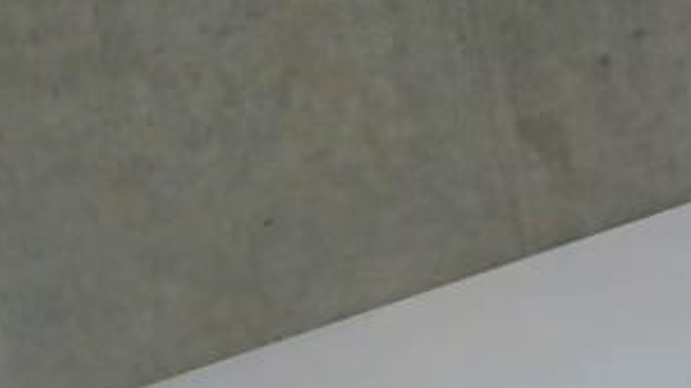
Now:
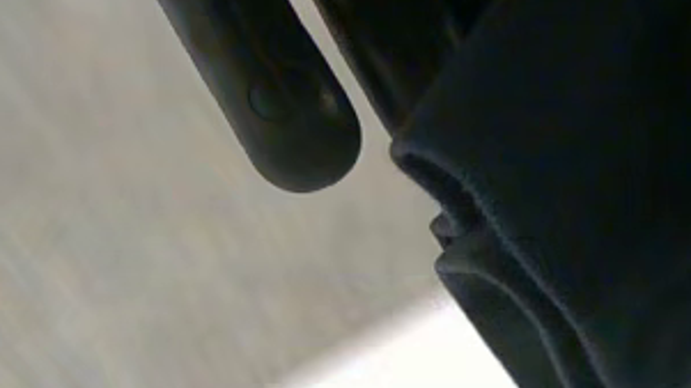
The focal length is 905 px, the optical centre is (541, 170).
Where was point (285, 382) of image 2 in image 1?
[168, 375]
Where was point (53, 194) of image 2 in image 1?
out of view
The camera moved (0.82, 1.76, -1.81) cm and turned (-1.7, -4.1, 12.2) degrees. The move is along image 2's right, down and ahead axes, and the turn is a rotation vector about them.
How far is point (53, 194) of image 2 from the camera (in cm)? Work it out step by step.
In image 1: out of view, so can't triangulate
Estimated depth ≈ 67.2 cm
